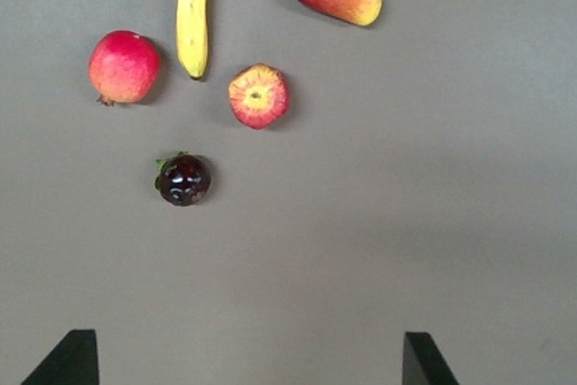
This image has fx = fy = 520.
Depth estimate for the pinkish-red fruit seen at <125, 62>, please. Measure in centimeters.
55.5 centimeters.
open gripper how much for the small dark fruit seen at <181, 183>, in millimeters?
63 millimeters.
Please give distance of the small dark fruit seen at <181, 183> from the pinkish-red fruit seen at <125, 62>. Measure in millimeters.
146 millimeters.
